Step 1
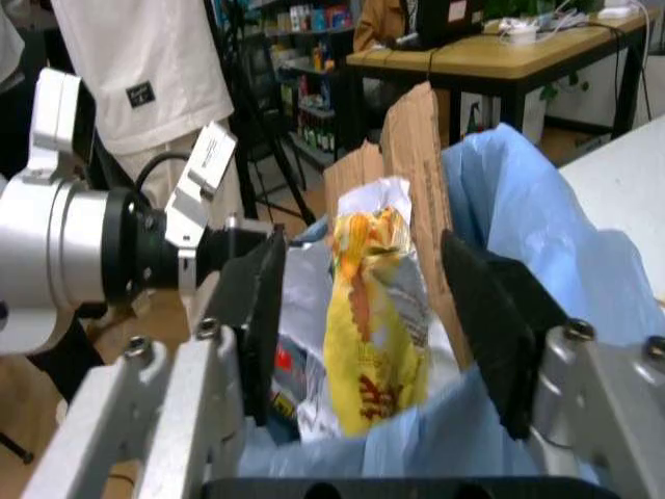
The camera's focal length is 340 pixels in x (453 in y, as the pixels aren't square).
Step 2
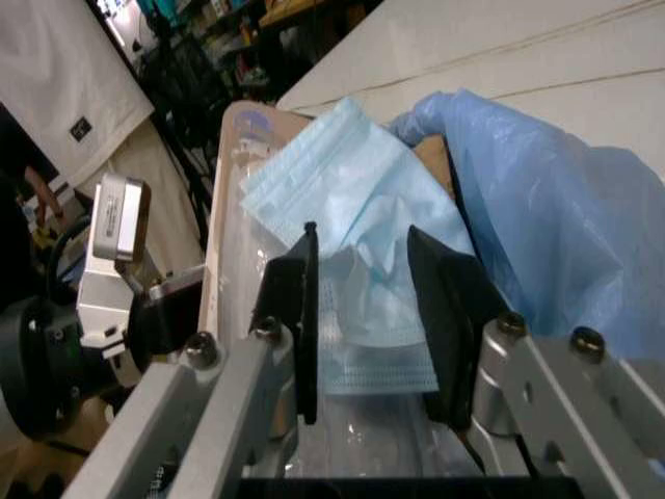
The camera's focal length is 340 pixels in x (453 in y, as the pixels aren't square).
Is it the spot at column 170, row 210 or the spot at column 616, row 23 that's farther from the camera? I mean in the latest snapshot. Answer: spot at column 170, row 210
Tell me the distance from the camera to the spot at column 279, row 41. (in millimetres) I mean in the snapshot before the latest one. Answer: 3326
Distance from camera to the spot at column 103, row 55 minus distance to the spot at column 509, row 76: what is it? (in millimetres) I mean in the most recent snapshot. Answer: 609
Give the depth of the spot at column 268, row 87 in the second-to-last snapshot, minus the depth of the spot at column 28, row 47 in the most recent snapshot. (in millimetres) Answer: 2164
